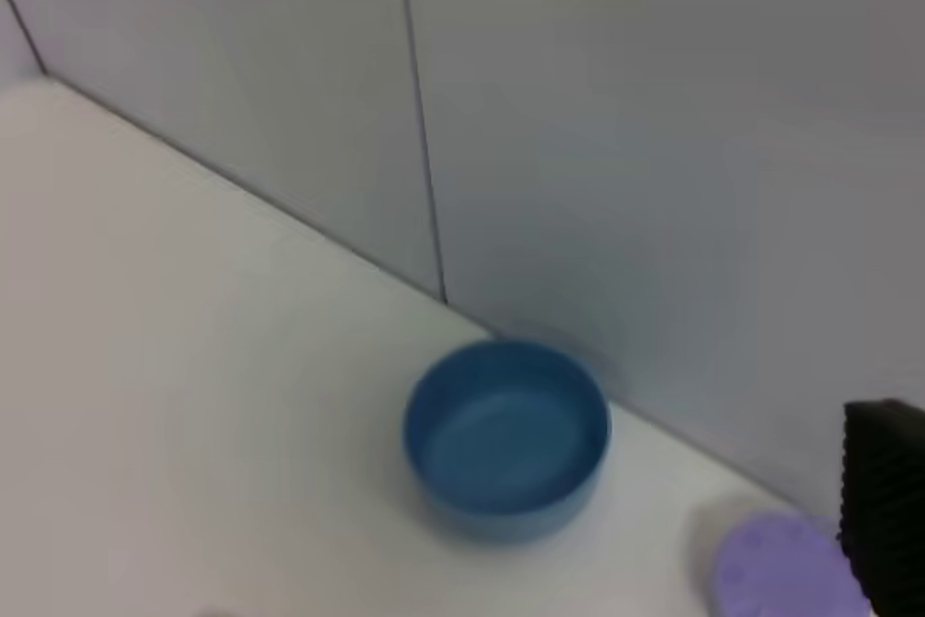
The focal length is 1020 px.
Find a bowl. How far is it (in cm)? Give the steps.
Pixel: (509, 428)
Opposite edges: (471, 534), (535, 343)
Span in the image = sqrt((535 - 471)^2 + (534 - 343)^2) = 201 px
True span: about 12.0 cm
Depth = focal length * true span / span in the image = 1020 * 12.0 / 201 = 60.9 cm
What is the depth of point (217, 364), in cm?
66.3
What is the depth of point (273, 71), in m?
0.626
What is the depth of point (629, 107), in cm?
44.4
